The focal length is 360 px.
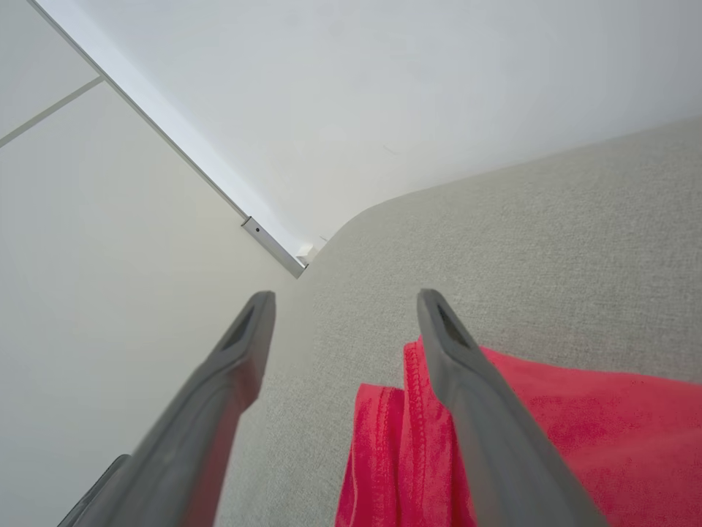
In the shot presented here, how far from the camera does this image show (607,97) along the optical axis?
1.321ft

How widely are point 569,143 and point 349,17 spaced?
0.338m

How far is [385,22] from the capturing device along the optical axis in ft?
1.600

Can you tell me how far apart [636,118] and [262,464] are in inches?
21.04

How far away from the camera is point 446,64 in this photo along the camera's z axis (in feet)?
1.580

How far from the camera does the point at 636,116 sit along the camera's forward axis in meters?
0.397

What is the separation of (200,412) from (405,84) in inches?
21.97

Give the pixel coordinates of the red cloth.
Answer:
(586, 440)

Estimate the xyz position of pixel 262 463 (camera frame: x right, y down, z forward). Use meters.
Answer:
(-0.080, 0.180, 0.309)

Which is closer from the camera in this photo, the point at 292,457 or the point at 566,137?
the point at 292,457

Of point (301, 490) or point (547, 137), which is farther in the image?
point (547, 137)

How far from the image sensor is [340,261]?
1.584 ft

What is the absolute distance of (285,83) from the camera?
2.140 feet

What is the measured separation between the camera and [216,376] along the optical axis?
3.01 inches

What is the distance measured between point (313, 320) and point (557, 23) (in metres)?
0.413

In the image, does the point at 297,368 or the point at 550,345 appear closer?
the point at 550,345

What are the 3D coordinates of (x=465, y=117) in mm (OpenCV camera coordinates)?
(162, -206, 517)

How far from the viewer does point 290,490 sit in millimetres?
255
